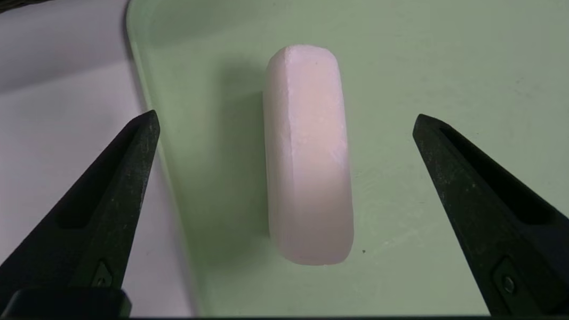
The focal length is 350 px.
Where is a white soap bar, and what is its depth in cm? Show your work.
Pixel: (305, 128)
Opposite edges: (301, 44), (313, 264)
Size in pixels = √((313 − 301)² + (264 − 44)²) = 220 px
Actual size ≈ 8.3 cm
Depth = focal length × actual size / size in pixels = 350 × 8.3 / 220 = 13.2 cm
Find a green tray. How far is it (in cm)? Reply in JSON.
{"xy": [454, 21], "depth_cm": 20.7}
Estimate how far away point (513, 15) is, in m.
0.21
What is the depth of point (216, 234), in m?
0.18
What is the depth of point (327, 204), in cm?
12.6
